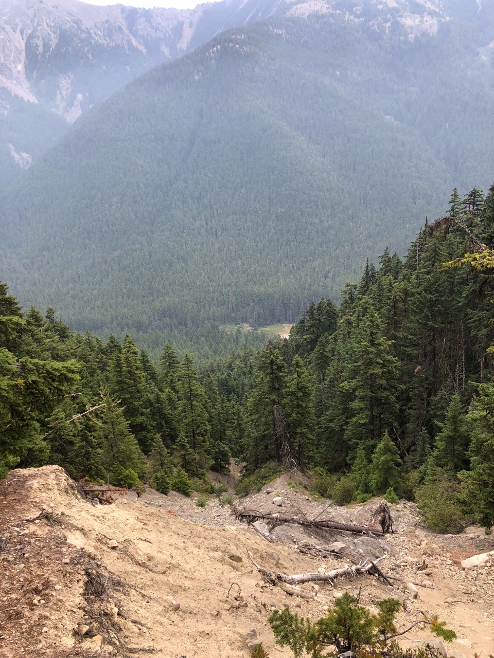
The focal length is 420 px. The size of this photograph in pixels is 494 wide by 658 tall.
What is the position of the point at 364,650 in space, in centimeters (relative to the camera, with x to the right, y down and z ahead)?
(175, 478, 621)

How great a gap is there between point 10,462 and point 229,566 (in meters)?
7.25

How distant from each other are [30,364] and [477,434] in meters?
14.2

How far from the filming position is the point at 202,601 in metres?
8.52

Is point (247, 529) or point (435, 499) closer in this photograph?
point (247, 529)

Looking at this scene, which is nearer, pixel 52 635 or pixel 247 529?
pixel 52 635

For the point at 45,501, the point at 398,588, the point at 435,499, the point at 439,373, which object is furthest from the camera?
the point at 439,373

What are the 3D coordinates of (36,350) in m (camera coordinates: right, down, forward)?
(-13.73, 1.43, 27.17)

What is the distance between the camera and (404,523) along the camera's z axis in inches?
679

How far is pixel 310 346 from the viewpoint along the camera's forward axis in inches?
2434

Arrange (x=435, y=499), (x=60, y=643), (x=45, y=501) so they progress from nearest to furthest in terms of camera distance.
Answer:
(x=60, y=643) < (x=45, y=501) < (x=435, y=499)

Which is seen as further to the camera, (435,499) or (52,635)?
(435,499)

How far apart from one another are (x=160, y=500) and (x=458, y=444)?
1719 cm

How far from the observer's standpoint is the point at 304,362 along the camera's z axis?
5781cm

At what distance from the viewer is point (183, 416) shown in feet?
129

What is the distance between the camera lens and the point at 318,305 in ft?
205

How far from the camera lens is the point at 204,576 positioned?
31.1 feet

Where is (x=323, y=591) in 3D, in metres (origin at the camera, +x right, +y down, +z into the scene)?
(1.85, 6.34, 10.07)

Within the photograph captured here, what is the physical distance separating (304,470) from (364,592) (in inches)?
810

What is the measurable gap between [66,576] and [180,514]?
667 inches

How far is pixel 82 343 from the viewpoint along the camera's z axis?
165ft

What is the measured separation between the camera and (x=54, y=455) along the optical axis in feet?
68.6

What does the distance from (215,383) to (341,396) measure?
119 feet
